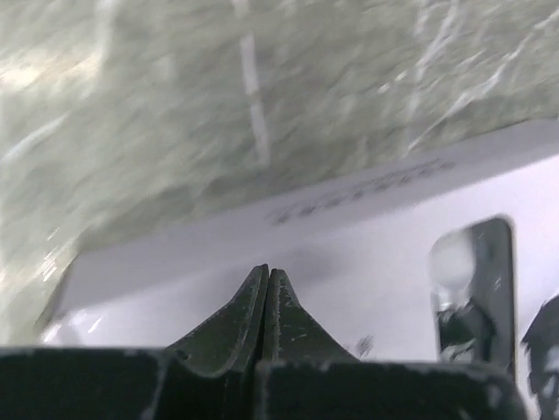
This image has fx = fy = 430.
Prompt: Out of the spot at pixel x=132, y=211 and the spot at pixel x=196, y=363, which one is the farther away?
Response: The more distant is the spot at pixel x=132, y=211.

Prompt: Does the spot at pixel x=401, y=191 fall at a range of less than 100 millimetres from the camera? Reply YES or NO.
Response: NO

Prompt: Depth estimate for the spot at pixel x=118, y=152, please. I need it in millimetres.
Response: Its depth is about 195 millimetres.

